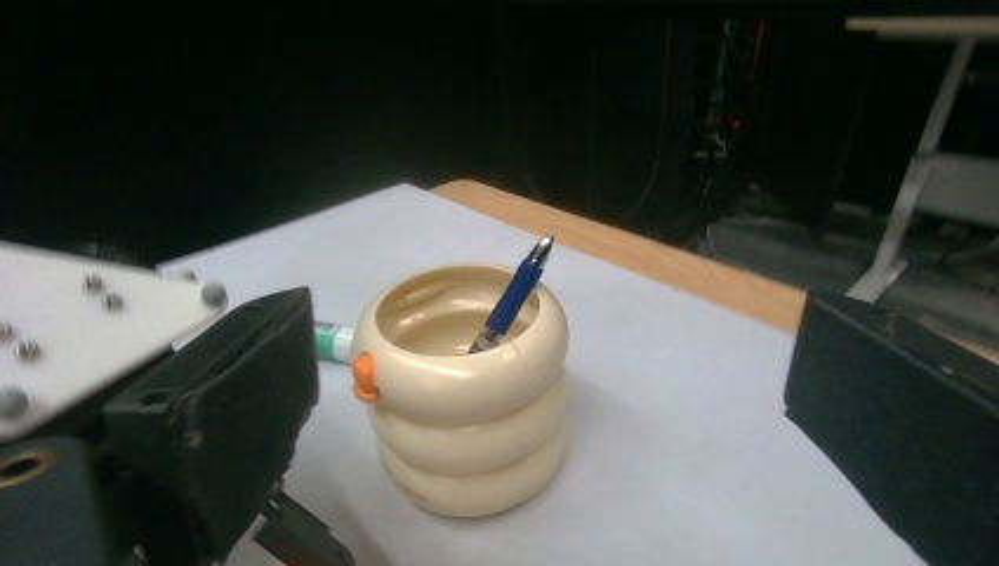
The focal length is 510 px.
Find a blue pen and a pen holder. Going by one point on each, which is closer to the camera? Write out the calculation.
Blue pen: pixel (531, 265), depth ≈ 24.1 cm
Pen holder: pixel (467, 411), depth ≈ 21.2 cm
Depths: 21.2 < 24.1
Answer: pen holder
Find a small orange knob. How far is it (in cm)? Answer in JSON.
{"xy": [366, 390], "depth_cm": 22.1}
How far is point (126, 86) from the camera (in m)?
0.81
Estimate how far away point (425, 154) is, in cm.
140.8
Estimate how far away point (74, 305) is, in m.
0.13
